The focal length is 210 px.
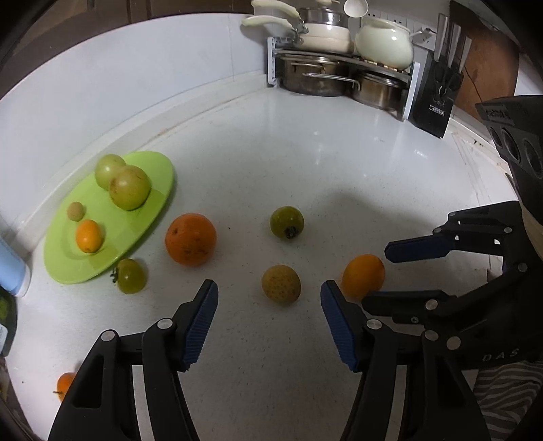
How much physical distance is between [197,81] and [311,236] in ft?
1.37

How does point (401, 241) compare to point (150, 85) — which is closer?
point (401, 241)

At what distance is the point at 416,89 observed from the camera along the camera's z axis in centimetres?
33.0

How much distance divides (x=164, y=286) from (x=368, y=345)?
0.504 feet

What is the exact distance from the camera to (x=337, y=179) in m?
0.23

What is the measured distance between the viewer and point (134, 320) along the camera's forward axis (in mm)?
133

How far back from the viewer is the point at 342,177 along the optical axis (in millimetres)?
237

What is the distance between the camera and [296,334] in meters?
0.13

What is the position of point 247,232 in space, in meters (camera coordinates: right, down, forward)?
(-0.019, 0.002, 0.187)

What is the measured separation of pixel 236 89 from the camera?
1.438 ft

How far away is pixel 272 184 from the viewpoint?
22.9 centimetres

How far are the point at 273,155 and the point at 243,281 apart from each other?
7.08 inches

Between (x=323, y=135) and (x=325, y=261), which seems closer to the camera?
(x=325, y=261)

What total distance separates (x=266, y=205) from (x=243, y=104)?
13.58 inches

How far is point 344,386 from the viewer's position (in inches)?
4.10

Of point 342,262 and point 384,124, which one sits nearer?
point 342,262

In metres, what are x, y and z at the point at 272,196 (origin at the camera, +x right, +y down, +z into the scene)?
(0.004, -0.035, 0.216)

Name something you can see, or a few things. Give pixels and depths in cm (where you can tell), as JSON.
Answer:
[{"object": "green plate", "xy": [159, 200], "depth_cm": 19.2}, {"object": "large orange", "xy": [190, 239], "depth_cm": 14.3}, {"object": "dark stem", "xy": [291, 232], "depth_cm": 16.3}, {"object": "small tan fruit", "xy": [281, 283], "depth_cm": 13.3}, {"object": "knife block", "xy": [436, 98]}, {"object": "white bench", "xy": [305, 163], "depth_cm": 25.5}]
